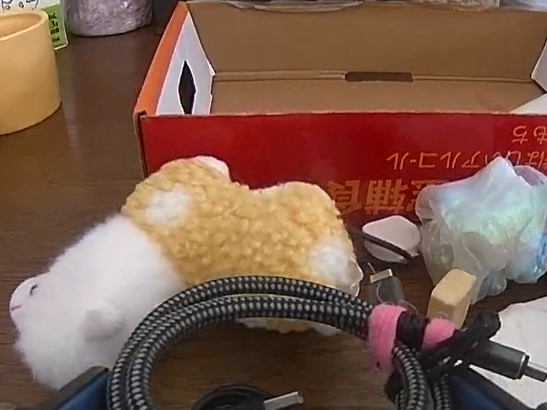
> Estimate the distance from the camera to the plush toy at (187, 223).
~21.8 centimeters
